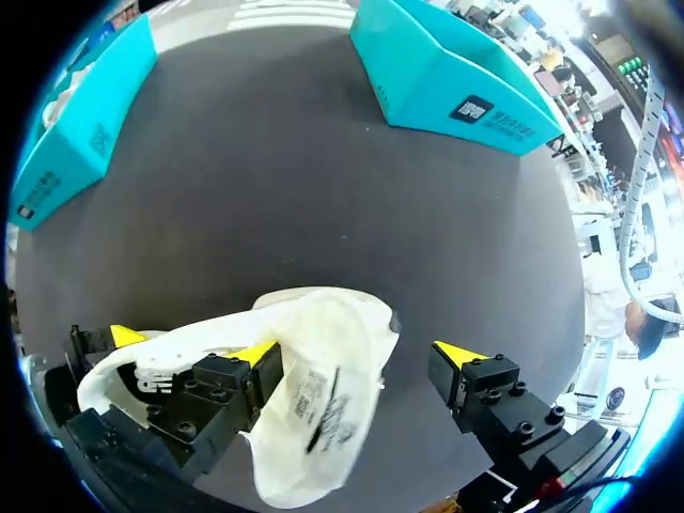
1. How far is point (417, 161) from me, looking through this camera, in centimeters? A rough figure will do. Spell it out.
Twenty-seven centimetres
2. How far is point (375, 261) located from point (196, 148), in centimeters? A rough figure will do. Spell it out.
Twenty-five centimetres
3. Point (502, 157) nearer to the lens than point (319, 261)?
No
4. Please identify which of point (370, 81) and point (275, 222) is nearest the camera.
Point (275, 222)
